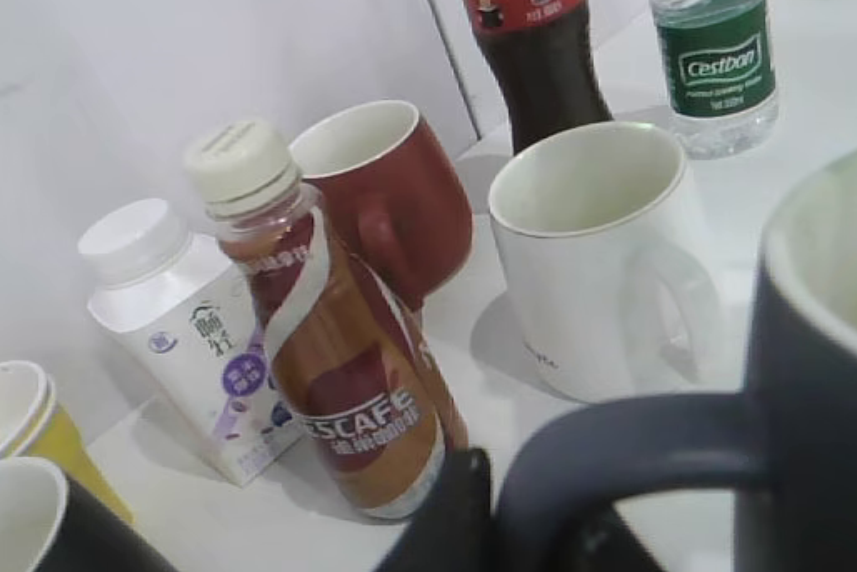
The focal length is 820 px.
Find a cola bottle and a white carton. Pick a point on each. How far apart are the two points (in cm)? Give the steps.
Cola bottle: pixel (531, 20), depth ≈ 40.4 cm
White carton: pixel (180, 336), depth ≈ 33.2 cm
Offset in the image plane ≈ 20.9 cm
Depth offset = 40.4 - 33.2 = 7.2 cm
Distance = √(offset in the image plane² + depth offset²) = √(20.9² + 7.2²) = 22.1 cm
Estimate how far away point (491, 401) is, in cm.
36.8
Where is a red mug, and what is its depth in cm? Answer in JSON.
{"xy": [389, 194], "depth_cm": 40.6}
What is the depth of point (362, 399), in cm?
29.0
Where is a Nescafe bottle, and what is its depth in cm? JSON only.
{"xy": [335, 354], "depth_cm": 28.2}
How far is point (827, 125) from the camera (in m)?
0.460
